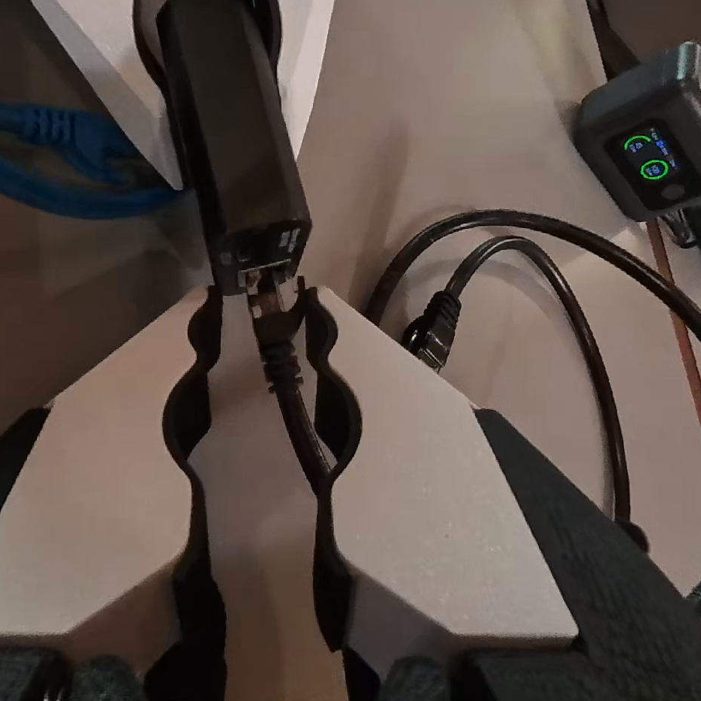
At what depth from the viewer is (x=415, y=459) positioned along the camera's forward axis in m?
0.088

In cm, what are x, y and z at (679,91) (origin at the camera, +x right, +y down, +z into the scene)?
(15.4, -12.6, 31.8)

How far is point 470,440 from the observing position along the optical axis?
0.304 ft

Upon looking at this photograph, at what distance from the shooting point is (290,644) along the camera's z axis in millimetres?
160

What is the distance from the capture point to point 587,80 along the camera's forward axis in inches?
15.32

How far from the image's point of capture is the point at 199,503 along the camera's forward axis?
7.7 cm

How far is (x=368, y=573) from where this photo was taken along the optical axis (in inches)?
2.80

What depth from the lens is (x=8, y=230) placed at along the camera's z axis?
130 millimetres

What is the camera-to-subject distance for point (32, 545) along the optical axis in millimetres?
69

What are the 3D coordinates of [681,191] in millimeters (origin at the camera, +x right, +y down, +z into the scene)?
(175, -87, 358)

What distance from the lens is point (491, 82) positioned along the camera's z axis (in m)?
0.307
